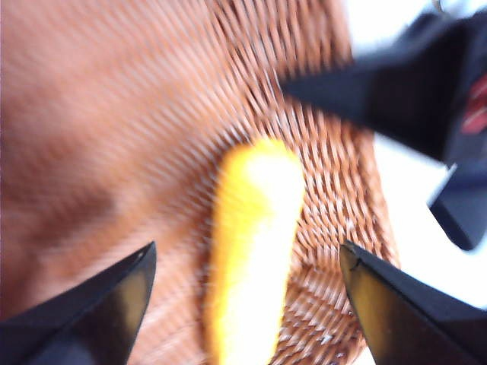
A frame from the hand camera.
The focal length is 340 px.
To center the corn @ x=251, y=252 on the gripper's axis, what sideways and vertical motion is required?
0.1 cm right, 2.8 cm down
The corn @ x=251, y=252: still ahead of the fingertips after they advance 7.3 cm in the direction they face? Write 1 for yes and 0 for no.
0
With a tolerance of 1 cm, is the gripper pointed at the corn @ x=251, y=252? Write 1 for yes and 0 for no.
0
